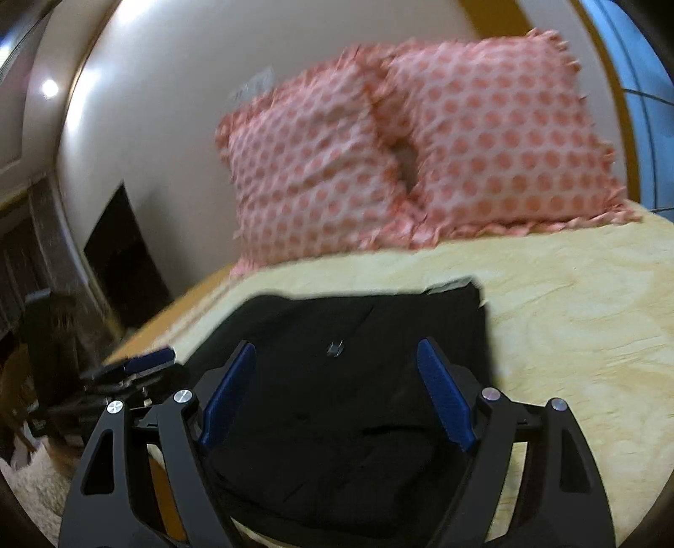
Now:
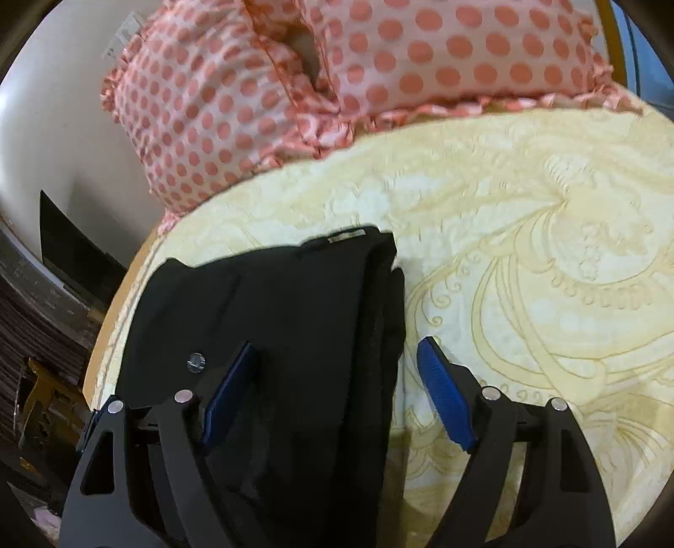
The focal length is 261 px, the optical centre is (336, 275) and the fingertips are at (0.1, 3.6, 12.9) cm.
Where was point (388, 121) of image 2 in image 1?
[463, 233]
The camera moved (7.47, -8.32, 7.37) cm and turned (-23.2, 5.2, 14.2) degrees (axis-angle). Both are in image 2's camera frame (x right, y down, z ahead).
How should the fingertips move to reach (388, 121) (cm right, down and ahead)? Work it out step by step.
Match in image 1: (463, 233)
Lens distortion: too large to triangulate
Estimated depth ≈ 27.0 cm
Right of the camera ≈ 6.3 cm
Down from the camera ≈ -18.4 cm
From the fingertips = (right, down, depth) - fingertips = (6.3, -18.4, 27.0) - (0.1, 3.6, 12.9) = (6.2, -22.0, 14.1) cm
Is that point where the fingertips would close? no
